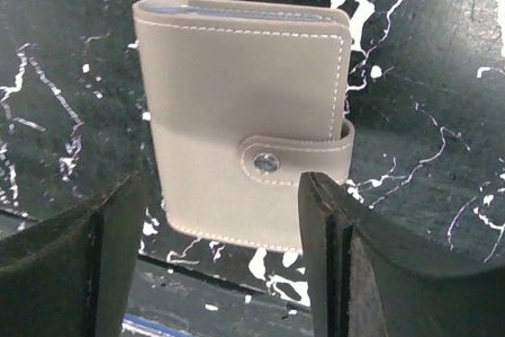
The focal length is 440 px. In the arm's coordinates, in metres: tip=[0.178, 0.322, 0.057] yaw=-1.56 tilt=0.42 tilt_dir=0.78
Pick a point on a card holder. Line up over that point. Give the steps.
Card holder: pixel (246, 79)
Spot straight below the gripper: (239, 144)
Offset right in the image ≈ 0.002 m
Offset up in the image ≈ 0.026 m
Image right, in the arm's axes = (cos(yaw), sin(yaw)) = (cos(-1.56), sin(-1.56)) = (0.011, -1.000)
Image up, in the arm's axes = (-sin(yaw), cos(yaw)) = (1.000, 0.011)
Move = offset right * image right + offset up * image up = 0.002 * (0.011, -1.000) + 0.026 * (1.000, 0.011) = (0.026, -0.002) m
Goal = tip + move = (0.178, 0.322) + (0.026, -0.002) = (0.204, 0.320) m
Distance to move = sqrt(0.026^2 + (-0.002)^2) = 0.026 m
Lined up already (within 0.02 m)? 0.026 >= 0.02, so no
